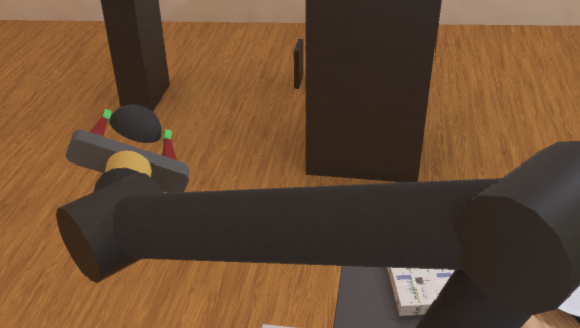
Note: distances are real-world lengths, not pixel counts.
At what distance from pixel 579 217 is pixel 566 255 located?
1.17 inches

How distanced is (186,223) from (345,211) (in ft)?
0.581

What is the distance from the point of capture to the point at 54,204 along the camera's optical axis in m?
2.808

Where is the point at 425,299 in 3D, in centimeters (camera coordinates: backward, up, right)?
(-104.7, -21.8, 21.9)

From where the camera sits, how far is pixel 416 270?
1102 mm

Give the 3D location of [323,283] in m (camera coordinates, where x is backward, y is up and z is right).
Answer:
(-2.389, -0.441, 0.122)

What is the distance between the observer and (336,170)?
2927 millimetres

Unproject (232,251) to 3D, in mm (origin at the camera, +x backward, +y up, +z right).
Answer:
(-613, -82, -54)

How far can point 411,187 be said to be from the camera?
522 mm

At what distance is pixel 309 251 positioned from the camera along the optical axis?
0.561m

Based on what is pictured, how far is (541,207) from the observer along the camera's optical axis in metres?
0.422

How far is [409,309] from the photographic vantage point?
104.2 cm

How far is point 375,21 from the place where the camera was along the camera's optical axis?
2.518m

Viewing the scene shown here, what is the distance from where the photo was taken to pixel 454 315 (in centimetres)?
54.2
